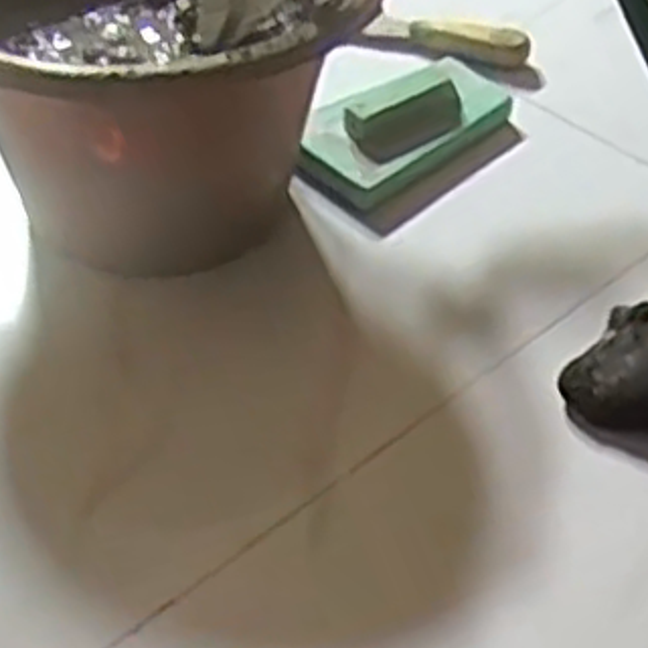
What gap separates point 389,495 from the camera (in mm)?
572

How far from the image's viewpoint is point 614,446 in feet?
1.96

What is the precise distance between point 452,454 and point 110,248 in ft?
0.75

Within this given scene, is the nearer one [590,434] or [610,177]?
[590,434]

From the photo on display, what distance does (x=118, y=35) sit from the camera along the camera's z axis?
675mm

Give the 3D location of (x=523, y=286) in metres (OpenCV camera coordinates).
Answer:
(0.113, -0.021, 0.687)

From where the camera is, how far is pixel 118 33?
676mm

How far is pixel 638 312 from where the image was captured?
640mm

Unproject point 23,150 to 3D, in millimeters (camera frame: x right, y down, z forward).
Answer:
(-150, -86, 610)

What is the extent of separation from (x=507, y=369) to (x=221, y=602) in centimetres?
20.3

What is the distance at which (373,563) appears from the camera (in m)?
0.55

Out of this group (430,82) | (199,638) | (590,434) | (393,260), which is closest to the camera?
(199,638)

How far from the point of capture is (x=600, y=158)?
77.8 centimetres

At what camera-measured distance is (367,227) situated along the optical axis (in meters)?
0.71

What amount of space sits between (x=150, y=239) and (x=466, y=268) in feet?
0.59

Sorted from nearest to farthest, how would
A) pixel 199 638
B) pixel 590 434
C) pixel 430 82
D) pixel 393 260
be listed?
pixel 199 638, pixel 590 434, pixel 393 260, pixel 430 82

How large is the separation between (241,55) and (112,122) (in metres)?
0.08

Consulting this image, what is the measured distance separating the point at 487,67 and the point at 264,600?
44.2cm

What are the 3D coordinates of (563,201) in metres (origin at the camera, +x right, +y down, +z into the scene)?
(0.148, -0.075, 0.746)

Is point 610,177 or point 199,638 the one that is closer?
point 199,638

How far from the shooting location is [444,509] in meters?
0.57

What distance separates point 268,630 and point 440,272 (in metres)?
0.26

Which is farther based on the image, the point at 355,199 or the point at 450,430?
the point at 355,199
